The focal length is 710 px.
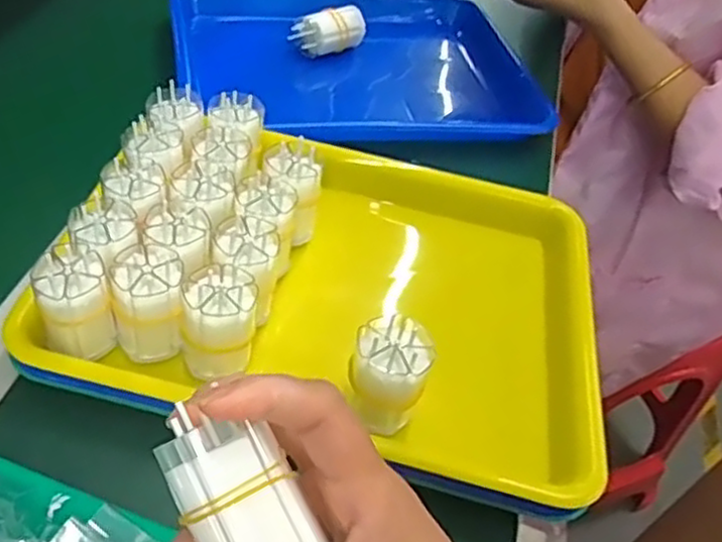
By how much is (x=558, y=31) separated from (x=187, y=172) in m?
0.51

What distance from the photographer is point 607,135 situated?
2.331 ft

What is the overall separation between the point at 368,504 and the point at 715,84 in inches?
20.42

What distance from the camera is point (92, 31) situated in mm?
1000

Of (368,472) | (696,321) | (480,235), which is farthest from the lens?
(696,321)

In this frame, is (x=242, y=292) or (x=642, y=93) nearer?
(x=242, y=292)

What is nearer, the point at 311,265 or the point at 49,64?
the point at 311,265

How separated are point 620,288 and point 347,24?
0.40 meters

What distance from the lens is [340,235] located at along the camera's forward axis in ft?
1.65

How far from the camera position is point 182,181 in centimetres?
42.9

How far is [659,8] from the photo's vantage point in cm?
63.3

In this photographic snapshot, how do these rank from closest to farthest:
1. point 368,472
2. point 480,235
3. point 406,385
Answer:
point 368,472 → point 406,385 → point 480,235

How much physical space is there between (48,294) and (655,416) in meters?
1.18

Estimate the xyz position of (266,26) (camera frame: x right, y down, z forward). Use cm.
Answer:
(-9.3, -23.7, 68.7)

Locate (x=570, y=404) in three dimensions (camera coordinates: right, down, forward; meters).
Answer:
(0.119, 0.077, 0.427)

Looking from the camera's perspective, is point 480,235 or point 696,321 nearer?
point 480,235

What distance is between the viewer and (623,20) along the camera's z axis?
2.022 feet

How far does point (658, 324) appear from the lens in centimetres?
83.2

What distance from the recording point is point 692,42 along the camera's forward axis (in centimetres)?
63.4

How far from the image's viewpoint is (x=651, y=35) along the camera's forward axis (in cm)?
62.7

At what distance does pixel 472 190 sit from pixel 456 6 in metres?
0.33

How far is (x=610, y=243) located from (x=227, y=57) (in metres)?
0.43

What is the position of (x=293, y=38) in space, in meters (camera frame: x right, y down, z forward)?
(-0.066, -0.225, 0.688)
